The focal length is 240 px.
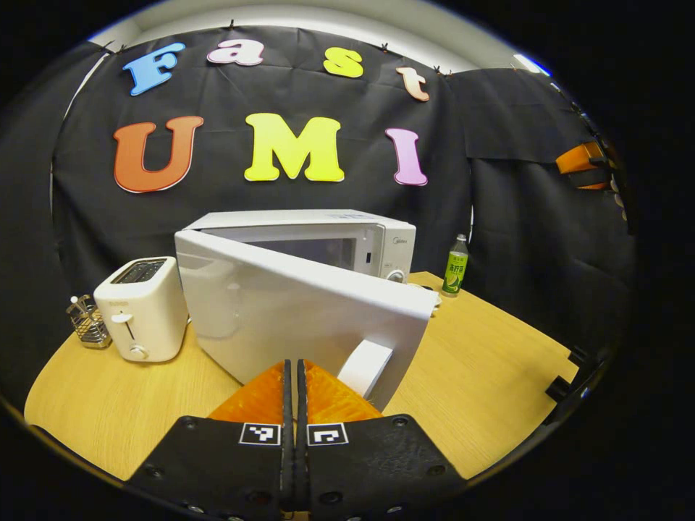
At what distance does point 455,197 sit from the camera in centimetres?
99.1

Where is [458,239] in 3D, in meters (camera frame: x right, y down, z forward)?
(0.335, -0.069, 0.633)

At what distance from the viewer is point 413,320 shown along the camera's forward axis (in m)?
0.12

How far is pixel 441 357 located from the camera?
387 mm

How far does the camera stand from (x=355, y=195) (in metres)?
0.82

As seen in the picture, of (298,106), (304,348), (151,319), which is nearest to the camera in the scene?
(304,348)

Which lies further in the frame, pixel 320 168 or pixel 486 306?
pixel 320 168

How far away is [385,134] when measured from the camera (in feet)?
2.68

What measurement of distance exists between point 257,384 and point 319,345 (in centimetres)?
6.1

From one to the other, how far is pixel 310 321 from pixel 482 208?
1080 millimetres

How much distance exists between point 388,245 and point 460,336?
0.30m

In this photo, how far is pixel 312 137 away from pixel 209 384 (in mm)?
846

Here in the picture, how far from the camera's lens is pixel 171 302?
1.031ft

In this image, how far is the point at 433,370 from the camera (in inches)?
13.81

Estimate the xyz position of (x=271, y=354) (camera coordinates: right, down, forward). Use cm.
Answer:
(-6.6, 9.9, 18.7)

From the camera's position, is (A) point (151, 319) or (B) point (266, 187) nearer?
(A) point (151, 319)

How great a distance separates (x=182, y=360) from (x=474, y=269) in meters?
1.16

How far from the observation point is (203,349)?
1.077ft

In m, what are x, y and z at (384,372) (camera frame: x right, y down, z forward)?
(0.028, 0.083, 0.136)

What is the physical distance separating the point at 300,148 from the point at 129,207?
60.2cm

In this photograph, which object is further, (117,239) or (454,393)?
(117,239)

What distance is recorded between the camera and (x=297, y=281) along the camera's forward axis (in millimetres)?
148

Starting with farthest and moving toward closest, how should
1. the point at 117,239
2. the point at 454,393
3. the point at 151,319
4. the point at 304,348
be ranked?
the point at 117,239 > the point at 454,393 > the point at 151,319 > the point at 304,348
